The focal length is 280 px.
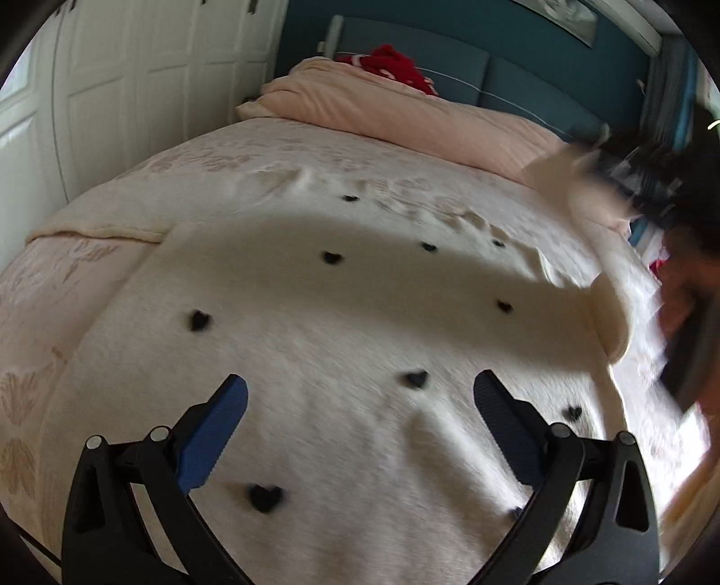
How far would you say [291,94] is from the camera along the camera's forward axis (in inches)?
26.09

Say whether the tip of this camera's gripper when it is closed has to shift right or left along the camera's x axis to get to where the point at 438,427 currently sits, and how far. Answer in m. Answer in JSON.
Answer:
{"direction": "right", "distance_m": 0.048}

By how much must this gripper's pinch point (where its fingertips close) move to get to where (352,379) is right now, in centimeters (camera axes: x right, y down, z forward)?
(-0.3, 1.7, 3.3)

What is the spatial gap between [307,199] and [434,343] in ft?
0.735

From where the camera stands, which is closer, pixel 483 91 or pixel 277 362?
pixel 277 362

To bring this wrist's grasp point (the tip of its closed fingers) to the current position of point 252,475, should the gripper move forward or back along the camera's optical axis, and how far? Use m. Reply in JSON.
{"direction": "back", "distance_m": 0.022}

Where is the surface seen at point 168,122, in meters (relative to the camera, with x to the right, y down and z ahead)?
(-0.824, -0.749, 0.811)

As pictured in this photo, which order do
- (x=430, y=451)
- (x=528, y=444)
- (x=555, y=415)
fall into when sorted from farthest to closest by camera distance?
(x=555, y=415), (x=430, y=451), (x=528, y=444)

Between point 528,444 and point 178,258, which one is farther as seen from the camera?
point 178,258

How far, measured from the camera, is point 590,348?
22.4 cm

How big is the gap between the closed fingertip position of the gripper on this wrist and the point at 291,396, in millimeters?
48

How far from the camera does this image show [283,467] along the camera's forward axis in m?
0.116

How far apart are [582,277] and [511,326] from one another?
32.7 centimetres

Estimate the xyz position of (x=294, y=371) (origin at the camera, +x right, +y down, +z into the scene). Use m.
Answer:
(-0.039, 0.046, 0.159)

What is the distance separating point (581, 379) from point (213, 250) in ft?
1.189

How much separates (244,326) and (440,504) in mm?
164

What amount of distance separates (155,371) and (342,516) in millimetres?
136

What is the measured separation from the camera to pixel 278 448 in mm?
123

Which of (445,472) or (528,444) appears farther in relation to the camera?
(445,472)

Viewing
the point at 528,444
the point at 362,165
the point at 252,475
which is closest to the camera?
the point at 528,444

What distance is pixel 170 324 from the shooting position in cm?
15.9

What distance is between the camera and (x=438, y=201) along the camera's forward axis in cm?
43.2

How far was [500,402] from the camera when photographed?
0.083 meters

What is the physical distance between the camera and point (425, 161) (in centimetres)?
62.2

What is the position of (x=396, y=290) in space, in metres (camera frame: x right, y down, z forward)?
(0.032, -0.004, 0.231)

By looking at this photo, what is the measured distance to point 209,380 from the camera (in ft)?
0.461

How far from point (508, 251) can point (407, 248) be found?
156 millimetres
